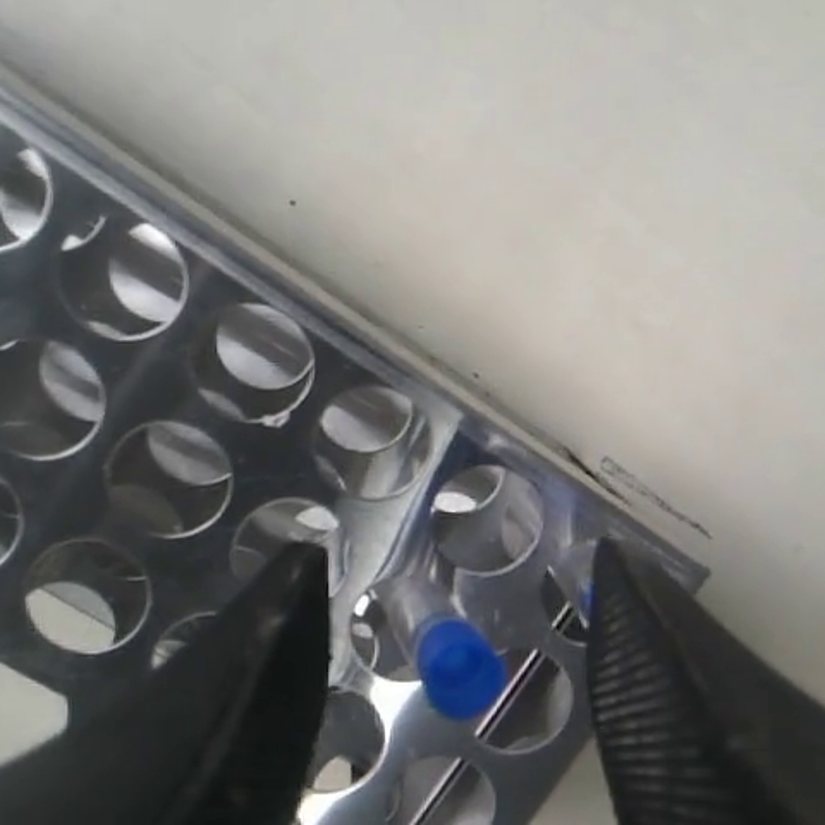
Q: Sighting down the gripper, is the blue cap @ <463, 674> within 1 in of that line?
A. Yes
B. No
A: A. Yes
